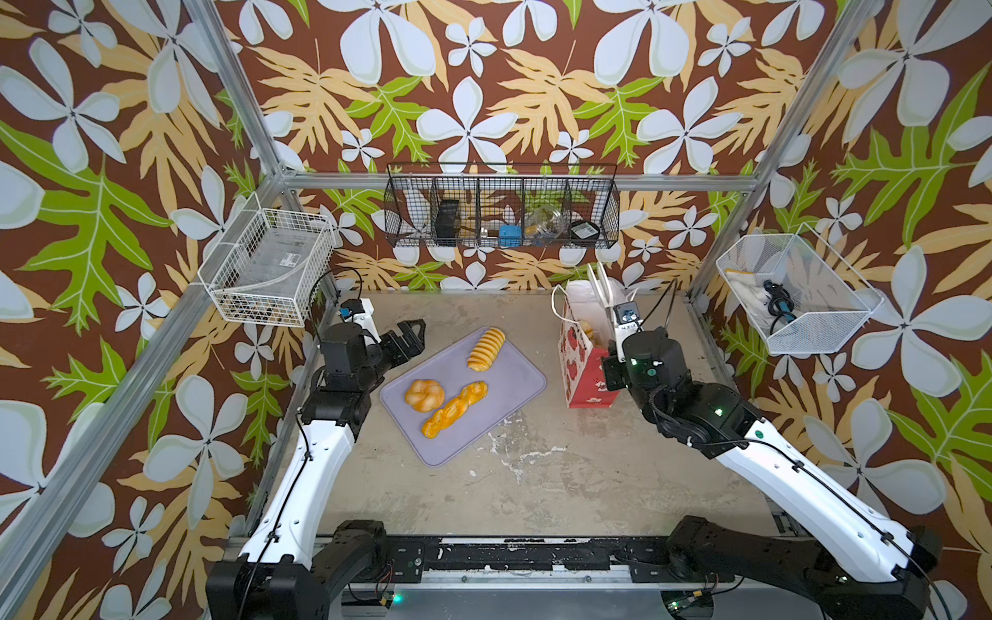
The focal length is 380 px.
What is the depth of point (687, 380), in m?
0.497
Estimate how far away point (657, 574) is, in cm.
73.9
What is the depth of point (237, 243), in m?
0.757
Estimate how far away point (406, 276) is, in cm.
124.0
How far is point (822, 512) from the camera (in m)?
0.403
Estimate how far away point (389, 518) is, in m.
0.807
